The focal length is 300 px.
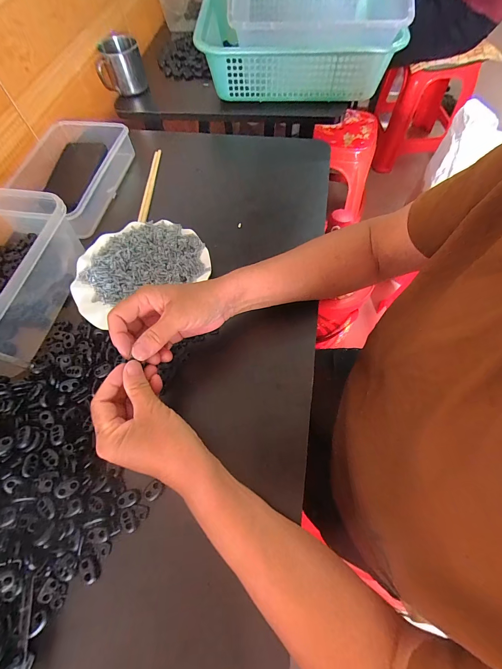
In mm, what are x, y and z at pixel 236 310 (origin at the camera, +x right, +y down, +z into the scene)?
(-16, -28, 342)

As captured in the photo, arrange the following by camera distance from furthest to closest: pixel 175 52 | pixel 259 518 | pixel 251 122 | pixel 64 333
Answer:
pixel 175 52, pixel 251 122, pixel 64 333, pixel 259 518

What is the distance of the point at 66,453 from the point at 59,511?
0.053 meters

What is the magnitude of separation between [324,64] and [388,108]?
168.0 cm

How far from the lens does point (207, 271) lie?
0.412m

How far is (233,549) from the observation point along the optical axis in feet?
0.762

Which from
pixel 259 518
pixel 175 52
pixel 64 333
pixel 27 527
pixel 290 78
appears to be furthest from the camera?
pixel 175 52

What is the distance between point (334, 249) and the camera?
35.6 cm

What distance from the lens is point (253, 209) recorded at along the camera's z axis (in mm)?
512

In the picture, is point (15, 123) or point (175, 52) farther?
point (175, 52)

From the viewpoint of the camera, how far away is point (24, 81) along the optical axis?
498mm

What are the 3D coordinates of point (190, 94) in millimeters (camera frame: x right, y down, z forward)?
(-143, -566, 709)

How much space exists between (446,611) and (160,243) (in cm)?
45.7

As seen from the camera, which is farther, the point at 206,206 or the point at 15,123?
the point at 206,206

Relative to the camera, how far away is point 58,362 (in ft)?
1.161

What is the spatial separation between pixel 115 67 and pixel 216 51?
0.865 ft

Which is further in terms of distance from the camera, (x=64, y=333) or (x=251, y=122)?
(x=251, y=122)

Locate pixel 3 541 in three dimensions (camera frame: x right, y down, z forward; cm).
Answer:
(-21.6, 18.0, 26.2)

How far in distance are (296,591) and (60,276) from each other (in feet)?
1.519

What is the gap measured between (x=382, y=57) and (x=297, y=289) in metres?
0.501

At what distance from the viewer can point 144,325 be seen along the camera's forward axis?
32.5 cm

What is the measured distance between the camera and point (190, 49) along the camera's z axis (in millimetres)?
742

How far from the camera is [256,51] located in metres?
0.528
